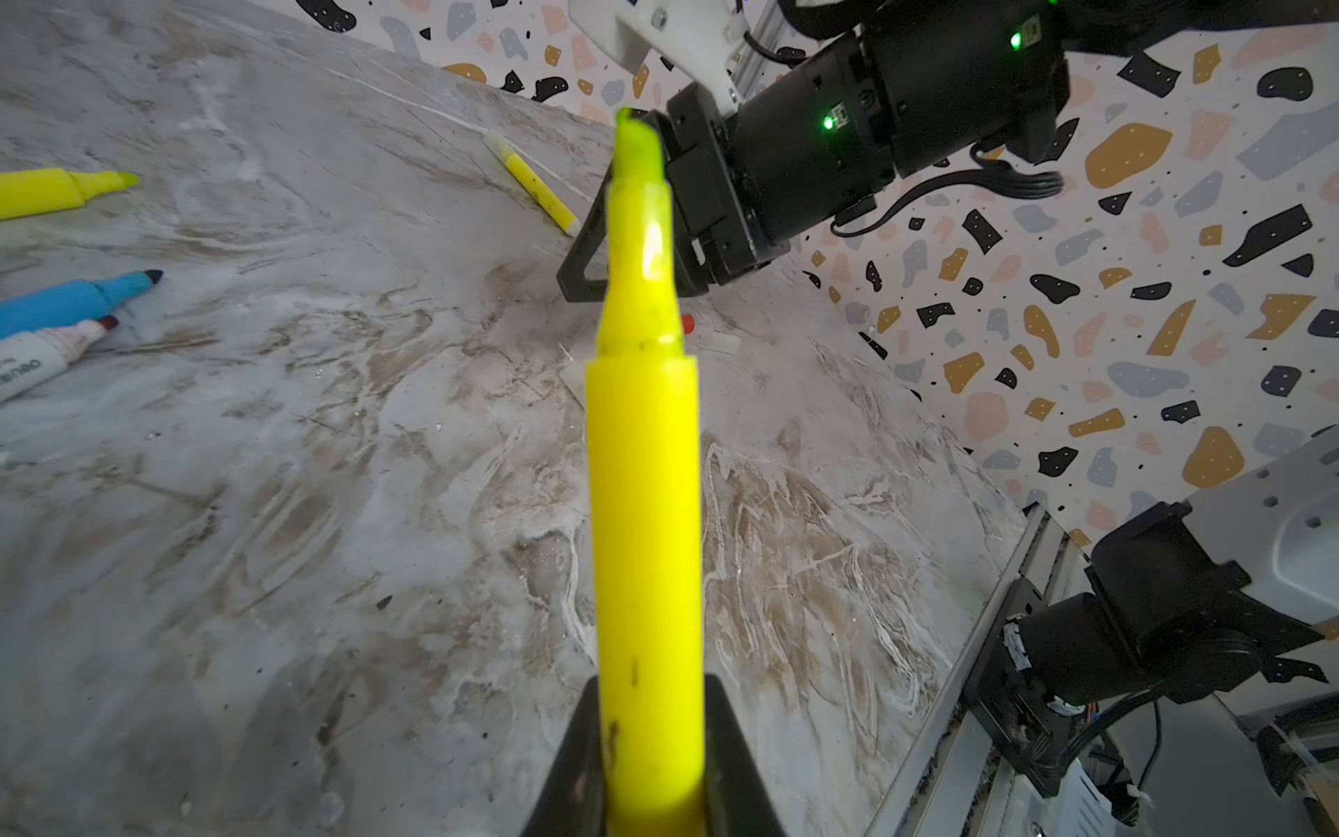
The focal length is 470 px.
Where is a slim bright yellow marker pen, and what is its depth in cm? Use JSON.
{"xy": [639, 667], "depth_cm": 5.8}
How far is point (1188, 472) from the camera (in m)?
0.516
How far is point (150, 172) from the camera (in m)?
0.252
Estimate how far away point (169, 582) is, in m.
0.160
